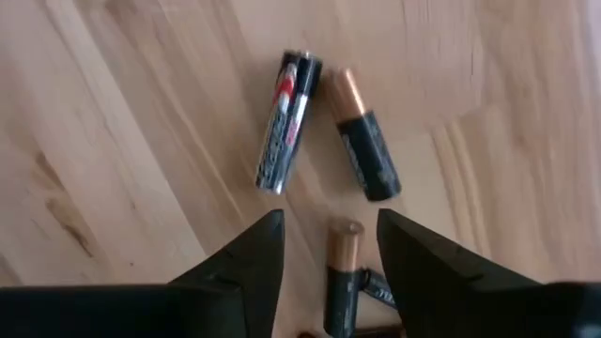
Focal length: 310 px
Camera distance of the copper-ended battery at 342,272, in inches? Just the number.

5.2

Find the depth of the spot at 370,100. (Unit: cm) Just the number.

11.7

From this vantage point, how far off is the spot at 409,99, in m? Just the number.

0.116

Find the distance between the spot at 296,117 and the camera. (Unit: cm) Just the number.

10.8

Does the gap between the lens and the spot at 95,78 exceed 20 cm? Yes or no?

No

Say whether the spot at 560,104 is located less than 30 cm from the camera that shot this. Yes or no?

Yes

